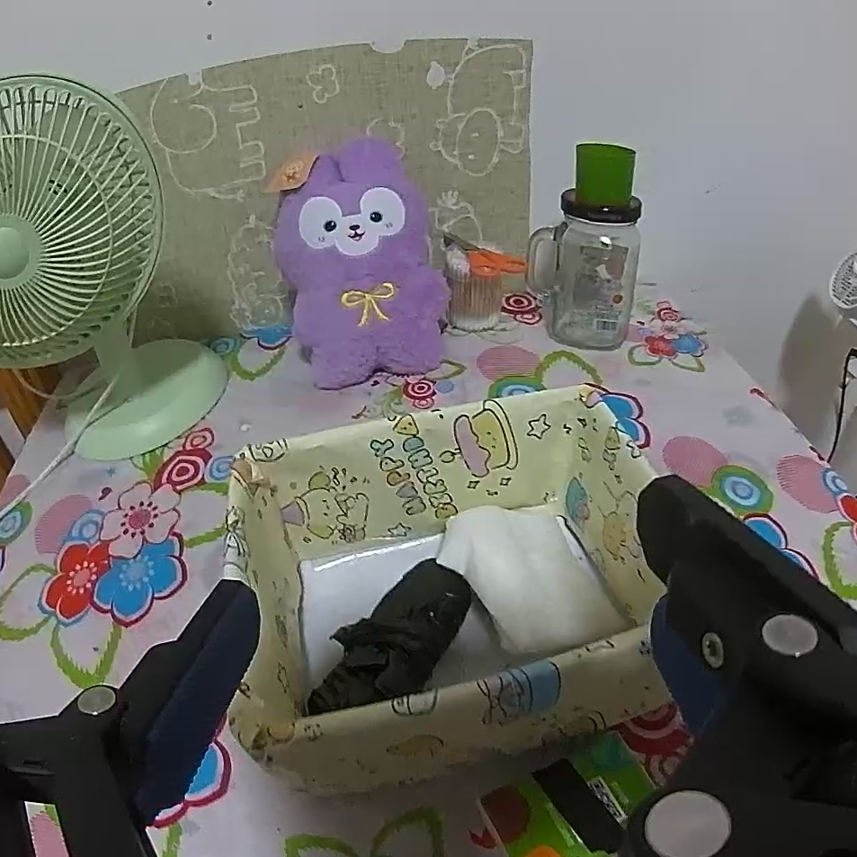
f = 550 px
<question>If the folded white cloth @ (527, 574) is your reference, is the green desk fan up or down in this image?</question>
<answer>Up.</answer>
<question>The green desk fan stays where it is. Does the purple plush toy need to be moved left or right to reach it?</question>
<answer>Left.</answer>
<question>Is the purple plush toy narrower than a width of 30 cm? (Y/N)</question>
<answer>Y.</answer>
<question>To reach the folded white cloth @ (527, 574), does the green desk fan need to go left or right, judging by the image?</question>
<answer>Right.</answer>
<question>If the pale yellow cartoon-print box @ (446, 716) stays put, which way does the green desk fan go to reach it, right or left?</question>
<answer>Right.</answer>
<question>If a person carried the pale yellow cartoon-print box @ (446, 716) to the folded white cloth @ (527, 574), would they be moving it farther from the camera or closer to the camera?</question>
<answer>Farther.</answer>
